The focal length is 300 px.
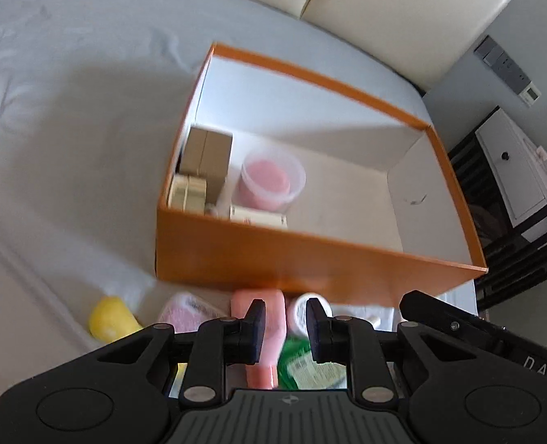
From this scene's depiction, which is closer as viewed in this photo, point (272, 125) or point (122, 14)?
point (272, 125)

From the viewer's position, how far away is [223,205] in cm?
29.4

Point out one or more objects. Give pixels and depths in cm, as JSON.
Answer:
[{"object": "orange box", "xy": [308, 262], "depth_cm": 20.8}, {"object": "bed", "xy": [44, 132], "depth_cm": 25.8}]

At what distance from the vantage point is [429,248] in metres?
0.31

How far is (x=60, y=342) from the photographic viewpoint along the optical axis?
178 millimetres

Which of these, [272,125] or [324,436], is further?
[272,125]

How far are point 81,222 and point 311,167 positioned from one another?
0.27 m

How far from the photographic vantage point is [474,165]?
98.9 centimetres

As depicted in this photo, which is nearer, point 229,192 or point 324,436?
point 324,436

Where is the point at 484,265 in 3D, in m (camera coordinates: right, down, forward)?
(0.200, 0.040, 0.236)

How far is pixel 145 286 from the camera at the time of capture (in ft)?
0.76

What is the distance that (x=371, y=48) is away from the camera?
0.72 metres

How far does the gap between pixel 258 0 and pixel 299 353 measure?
2.775ft

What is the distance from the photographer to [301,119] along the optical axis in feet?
1.11

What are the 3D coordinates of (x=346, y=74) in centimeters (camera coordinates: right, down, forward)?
(15.5, -32.1, 58.9)

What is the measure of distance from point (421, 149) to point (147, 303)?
357mm

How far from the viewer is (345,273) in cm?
22.6

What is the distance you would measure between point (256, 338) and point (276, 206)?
0.18 metres
